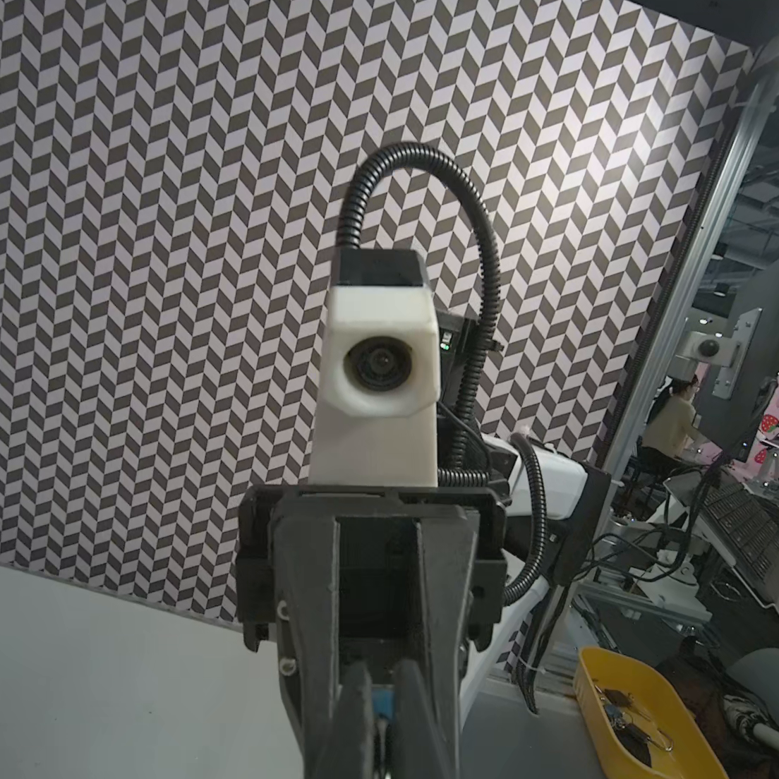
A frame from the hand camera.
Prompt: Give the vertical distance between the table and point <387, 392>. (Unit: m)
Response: Point <387, 392> is 0.495 meters above the table.

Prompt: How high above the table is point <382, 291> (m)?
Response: Point <382, 291> is 0.523 meters above the table.

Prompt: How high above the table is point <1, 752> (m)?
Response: Point <1, 752> is 0.000 meters above the table.

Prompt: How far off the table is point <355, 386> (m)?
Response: Point <355, 386> is 0.494 meters above the table.

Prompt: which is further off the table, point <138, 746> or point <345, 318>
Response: The one that's higher is point <345, 318>.

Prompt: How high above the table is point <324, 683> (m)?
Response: Point <324, 683> is 0.434 meters above the table.

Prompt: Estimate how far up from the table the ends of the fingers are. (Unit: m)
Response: The tool tip's height over the table is 0.453 meters.

